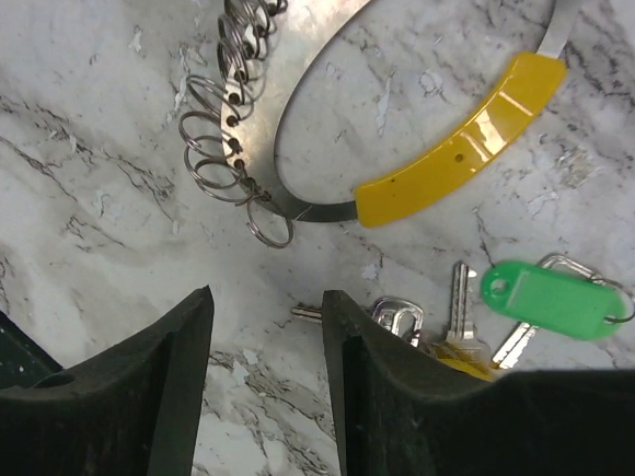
the green key width across (inches):
0.8
the green key actual length (inches):
1.9
depth reading for the coil (inches):
5.9
